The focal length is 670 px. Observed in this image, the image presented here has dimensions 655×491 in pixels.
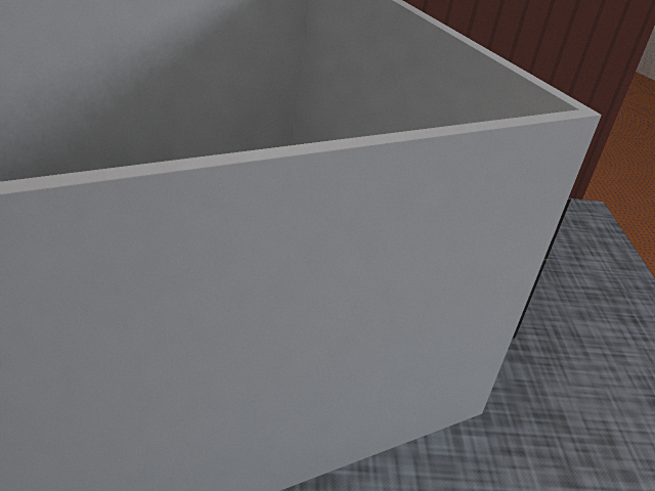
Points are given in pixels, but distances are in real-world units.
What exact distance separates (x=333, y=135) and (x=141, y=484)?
1.049 ft

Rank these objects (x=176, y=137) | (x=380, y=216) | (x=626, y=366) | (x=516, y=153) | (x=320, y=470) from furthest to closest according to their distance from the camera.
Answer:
(x=176, y=137) > (x=626, y=366) > (x=320, y=470) > (x=516, y=153) > (x=380, y=216)

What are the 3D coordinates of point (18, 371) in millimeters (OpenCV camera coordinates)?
(-114, 47, 249)

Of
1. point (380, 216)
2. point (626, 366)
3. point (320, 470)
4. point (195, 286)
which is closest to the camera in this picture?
point (195, 286)

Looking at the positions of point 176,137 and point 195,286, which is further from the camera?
point 176,137

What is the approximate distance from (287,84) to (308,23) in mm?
55

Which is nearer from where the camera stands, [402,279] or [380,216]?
[380,216]

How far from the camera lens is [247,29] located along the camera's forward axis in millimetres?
534

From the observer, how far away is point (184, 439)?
31.9cm

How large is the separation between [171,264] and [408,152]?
4.21 inches

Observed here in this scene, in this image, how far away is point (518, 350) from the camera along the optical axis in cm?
51.3

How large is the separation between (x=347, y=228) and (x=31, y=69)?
30.7 centimetres

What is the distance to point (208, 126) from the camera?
567mm

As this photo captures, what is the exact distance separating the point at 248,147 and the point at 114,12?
0.17 meters

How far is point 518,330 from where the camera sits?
20.95 inches

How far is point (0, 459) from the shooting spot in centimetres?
27.0

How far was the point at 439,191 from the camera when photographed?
1.000 ft

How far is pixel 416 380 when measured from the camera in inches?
15.32

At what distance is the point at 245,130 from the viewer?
58.7 cm

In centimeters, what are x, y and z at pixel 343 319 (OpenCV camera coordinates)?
(0.8, 3.6, 32.5)

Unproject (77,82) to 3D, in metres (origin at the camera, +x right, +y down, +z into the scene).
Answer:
(-0.183, -0.120, 0.494)

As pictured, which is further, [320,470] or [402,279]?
[320,470]

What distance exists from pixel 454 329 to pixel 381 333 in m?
0.05
